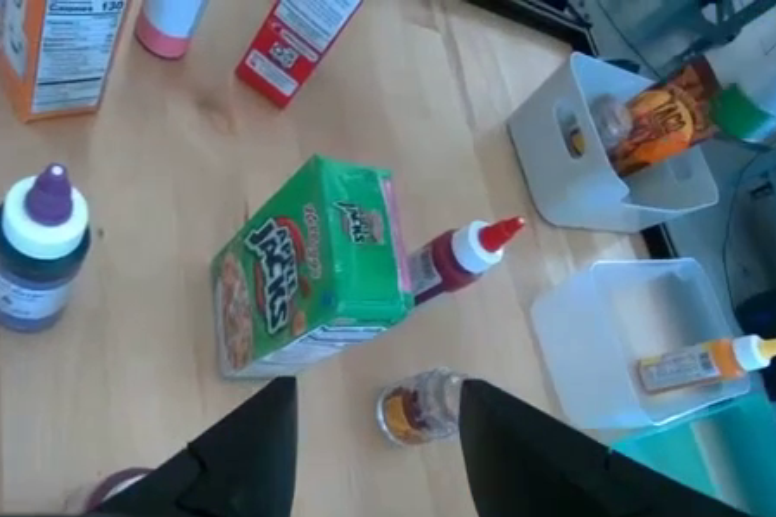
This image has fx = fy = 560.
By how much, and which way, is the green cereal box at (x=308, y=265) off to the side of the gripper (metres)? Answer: left: 0.021 metres
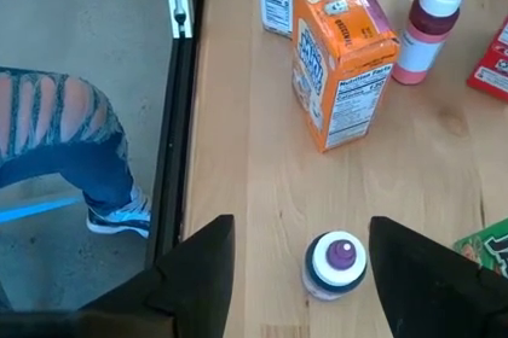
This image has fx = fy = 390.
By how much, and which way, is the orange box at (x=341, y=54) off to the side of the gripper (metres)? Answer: right: 0.029 metres
